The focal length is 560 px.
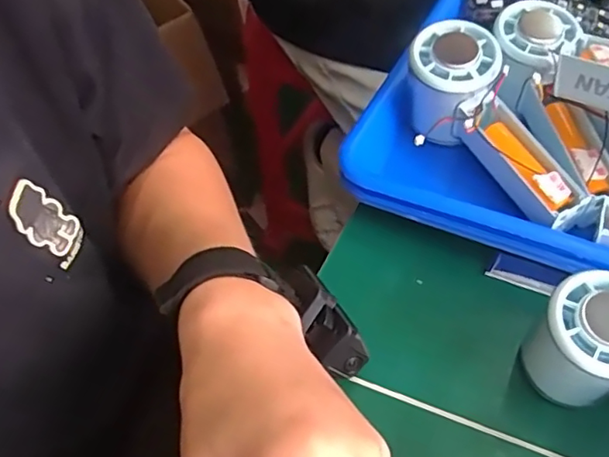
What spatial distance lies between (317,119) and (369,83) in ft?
1.001

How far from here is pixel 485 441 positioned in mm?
281

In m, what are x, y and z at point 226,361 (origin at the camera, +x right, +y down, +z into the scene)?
(-0.029, 0.052, 0.219)

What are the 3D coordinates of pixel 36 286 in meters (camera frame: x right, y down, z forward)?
(-0.116, 0.028, 0.269)

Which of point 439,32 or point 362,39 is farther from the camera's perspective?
point 362,39

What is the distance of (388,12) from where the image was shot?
2.039 ft

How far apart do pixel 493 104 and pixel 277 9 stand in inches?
16.52

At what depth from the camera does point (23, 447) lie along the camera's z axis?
0.301 metres

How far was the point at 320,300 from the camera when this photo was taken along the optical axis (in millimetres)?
291

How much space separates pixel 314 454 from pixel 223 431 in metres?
0.039

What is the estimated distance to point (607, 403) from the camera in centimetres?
27.6

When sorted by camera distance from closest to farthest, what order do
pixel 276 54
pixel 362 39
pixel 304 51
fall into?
pixel 362 39 < pixel 304 51 < pixel 276 54

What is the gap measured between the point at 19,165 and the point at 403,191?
0.195 m

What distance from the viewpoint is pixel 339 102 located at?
2.277 ft

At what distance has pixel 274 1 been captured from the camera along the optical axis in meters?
0.700

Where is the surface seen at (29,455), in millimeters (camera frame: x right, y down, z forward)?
(-142, 121, 308)

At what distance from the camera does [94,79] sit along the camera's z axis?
27.3 cm

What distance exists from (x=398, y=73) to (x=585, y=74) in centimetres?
12.5

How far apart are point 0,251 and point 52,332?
56 mm

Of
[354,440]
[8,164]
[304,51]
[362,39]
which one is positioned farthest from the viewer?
[304,51]

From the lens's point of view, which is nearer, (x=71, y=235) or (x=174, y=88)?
(x=71, y=235)

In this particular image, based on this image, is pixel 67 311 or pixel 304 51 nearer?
pixel 67 311

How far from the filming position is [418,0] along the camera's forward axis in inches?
23.63
